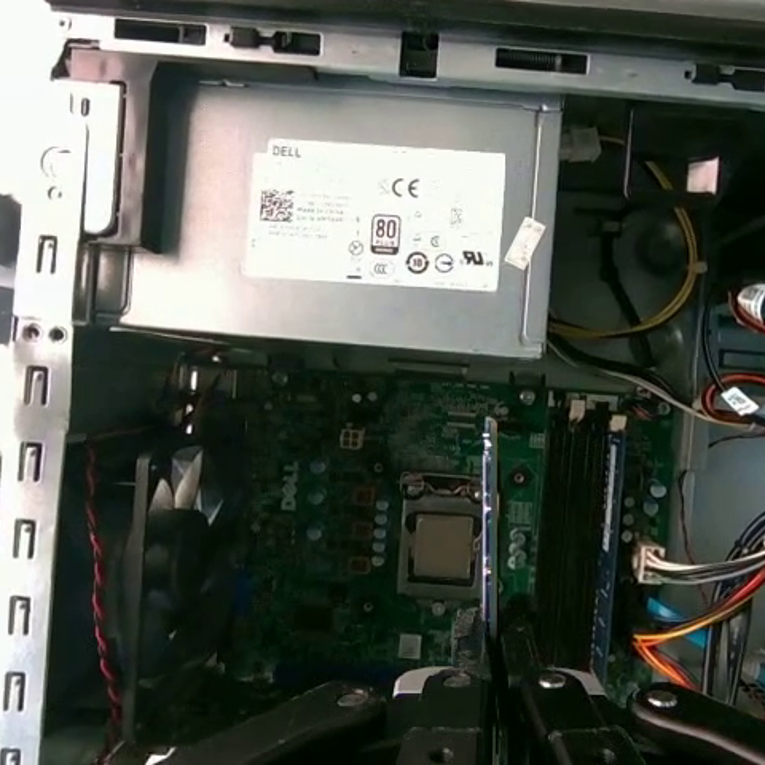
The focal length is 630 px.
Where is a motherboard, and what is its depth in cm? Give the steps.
Pixel: (360, 553)
Edges: (249, 523), (622, 554)
Span in pixels = √((622 - 249)² + (554 - 523)²) = 374 px
True span ≈ 19.3 cm
Depth = focal length · true span / span in pixels = 630 · 19.3 / 374 = 32.5 cm
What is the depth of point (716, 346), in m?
0.340
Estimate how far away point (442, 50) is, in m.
0.183
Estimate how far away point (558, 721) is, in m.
0.093
